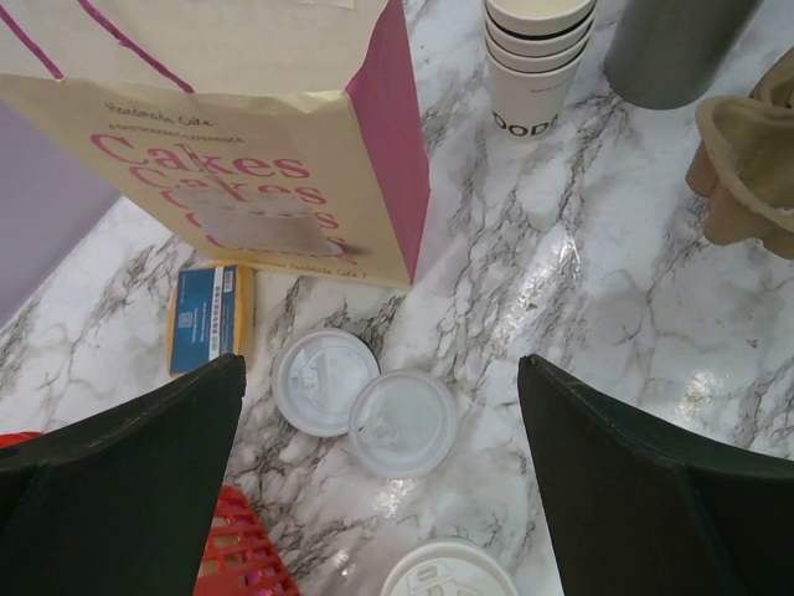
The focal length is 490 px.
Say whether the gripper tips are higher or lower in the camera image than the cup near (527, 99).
lower
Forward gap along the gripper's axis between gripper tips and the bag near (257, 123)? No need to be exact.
around 14 centimetres
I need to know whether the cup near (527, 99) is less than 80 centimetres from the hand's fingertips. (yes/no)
yes
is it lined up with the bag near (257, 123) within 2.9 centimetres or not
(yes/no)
no
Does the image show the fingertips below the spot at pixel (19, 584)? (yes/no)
no
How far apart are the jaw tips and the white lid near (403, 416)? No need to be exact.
around 27 centimetres
